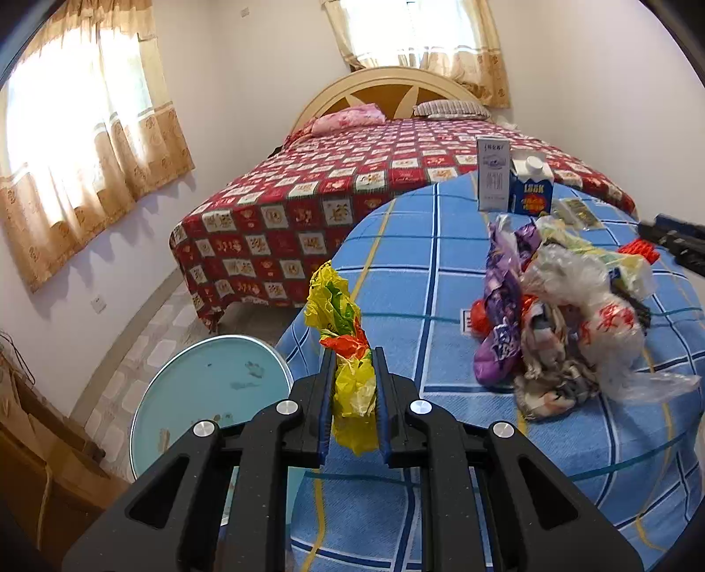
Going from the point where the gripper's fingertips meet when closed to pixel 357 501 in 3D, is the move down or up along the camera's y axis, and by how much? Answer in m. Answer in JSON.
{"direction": "down", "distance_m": 0.134}

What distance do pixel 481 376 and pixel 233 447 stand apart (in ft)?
0.565

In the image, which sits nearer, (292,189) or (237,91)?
(292,189)

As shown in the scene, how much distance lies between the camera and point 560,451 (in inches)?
4.57

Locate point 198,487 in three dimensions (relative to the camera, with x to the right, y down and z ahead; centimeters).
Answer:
(-3.5, 4.5, 4.2)

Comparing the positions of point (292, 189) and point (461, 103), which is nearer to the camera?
point (292, 189)

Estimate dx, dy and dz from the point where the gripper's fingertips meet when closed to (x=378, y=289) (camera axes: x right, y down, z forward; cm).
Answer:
(2.7, -3.5, 15.9)

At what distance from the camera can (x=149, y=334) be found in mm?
1322

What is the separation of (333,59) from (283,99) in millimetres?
638

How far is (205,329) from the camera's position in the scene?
1.261 meters

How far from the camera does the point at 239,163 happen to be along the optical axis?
2394 mm

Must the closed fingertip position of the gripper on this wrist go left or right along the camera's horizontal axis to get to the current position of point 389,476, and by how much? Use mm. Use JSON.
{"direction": "right", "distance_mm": 27}

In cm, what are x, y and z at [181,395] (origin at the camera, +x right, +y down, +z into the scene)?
(-22.6, 13.9, 28.7)

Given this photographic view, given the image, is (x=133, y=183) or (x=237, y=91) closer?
(x=133, y=183)

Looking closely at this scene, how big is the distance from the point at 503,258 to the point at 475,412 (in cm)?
11.5

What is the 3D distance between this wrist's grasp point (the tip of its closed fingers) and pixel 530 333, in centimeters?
12.3

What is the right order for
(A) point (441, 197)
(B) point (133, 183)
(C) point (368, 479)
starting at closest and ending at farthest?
(C) point (368, 479)
(A) point (441, 197)
(B) point (133, 183)

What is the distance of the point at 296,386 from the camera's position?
9.1 cm

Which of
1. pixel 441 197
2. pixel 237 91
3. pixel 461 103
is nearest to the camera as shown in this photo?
pixel 441 197

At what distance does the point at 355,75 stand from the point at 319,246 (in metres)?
2.135

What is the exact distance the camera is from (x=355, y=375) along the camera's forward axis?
0.342ft

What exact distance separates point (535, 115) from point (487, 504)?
2.978 m

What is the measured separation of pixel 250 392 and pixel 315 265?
56.5 cm

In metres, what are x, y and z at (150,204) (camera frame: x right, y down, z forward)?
(-1.391, -0.586, 1.430)

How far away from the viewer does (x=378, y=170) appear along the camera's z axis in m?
0.713

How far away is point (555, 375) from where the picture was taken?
5.45 inches

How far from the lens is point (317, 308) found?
143 millimetres
